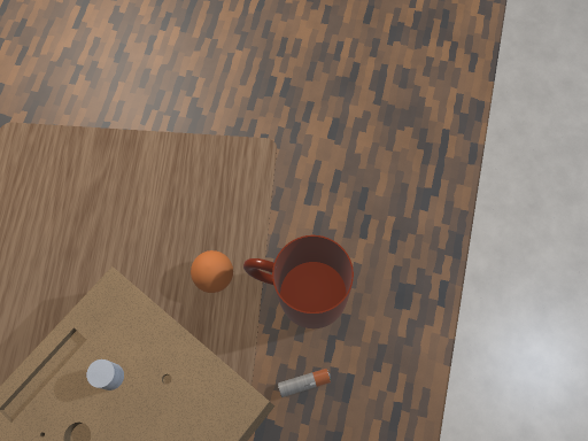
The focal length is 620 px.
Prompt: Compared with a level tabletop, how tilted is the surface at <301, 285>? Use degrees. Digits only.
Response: 0

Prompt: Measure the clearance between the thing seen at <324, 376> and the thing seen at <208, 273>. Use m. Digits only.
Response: 0.11

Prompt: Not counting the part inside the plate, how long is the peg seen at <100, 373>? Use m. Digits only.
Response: 0.03

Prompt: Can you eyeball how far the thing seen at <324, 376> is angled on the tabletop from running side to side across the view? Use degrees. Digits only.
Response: 16

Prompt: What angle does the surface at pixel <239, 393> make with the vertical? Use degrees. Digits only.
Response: 90

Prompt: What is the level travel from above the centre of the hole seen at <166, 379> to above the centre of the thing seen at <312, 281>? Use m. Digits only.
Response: 0.16

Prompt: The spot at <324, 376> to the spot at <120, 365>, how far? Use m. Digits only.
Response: 0.19

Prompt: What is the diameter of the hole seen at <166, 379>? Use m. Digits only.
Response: 0.01

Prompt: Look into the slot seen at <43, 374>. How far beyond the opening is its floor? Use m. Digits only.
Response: 0.01

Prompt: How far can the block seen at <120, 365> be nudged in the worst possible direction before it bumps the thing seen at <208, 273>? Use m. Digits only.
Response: 0.04

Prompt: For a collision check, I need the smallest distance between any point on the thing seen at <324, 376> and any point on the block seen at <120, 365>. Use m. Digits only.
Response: 0.01

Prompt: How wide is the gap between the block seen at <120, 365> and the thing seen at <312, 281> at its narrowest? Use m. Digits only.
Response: 0.07

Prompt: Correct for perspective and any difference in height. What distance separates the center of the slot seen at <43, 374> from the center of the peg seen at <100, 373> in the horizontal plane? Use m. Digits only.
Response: 0.06

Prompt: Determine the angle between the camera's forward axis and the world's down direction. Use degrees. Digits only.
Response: 20

